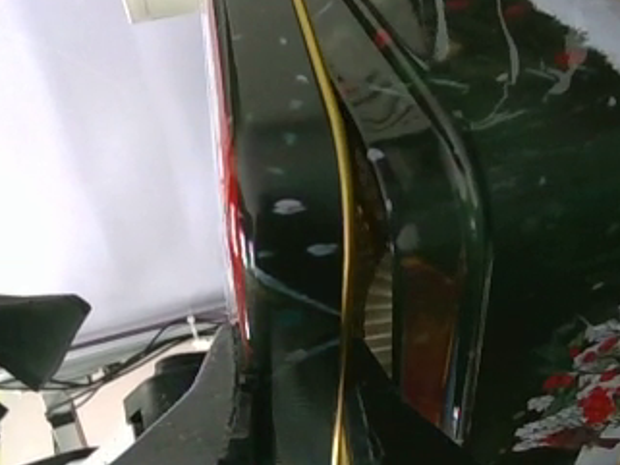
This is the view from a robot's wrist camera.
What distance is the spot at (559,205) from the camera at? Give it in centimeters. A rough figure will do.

I'd say 10 cm.

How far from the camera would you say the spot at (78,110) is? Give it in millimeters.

I'd estimate 686 mm.

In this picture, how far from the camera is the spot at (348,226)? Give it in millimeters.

I'd estimate 99 mm.

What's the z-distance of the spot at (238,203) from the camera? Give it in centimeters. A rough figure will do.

The depth is 10 cm.

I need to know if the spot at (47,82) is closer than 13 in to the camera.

no

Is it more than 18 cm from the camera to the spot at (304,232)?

no

